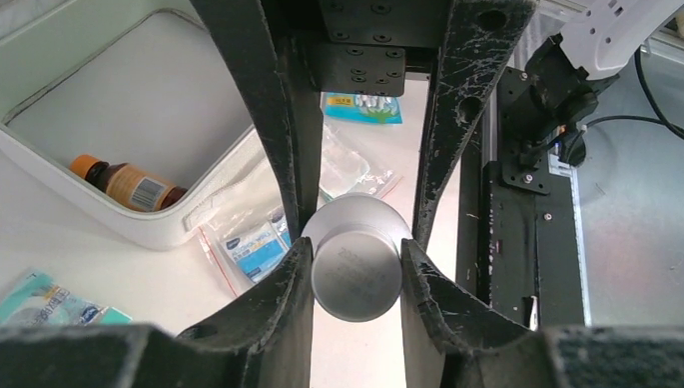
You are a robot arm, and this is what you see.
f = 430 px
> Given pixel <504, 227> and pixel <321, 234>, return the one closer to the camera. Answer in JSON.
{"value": "pixel <321, 234>"}
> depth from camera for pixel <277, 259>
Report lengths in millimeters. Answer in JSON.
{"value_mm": 423}
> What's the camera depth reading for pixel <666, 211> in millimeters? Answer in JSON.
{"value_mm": 571}
